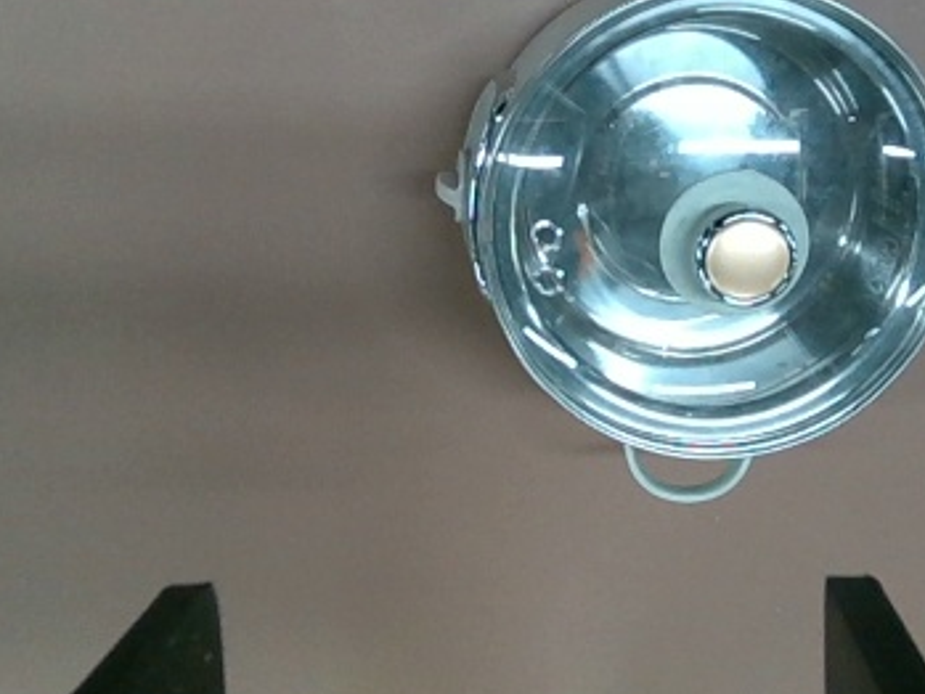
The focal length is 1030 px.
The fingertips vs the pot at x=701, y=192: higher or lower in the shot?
Lower.
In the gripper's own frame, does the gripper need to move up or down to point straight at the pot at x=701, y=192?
up
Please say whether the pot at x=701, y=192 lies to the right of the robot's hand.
Yes.
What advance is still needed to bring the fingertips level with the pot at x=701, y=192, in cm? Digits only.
31.2
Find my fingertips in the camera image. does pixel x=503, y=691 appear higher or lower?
Lower.
